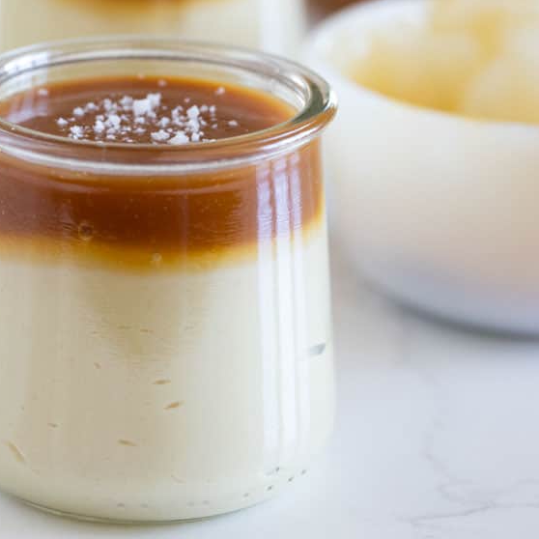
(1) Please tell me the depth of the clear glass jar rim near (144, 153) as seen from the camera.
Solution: 44 centimetres
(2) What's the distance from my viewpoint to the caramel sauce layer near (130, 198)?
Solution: 44 centimetres
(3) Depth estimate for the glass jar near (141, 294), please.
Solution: 44 centimetres
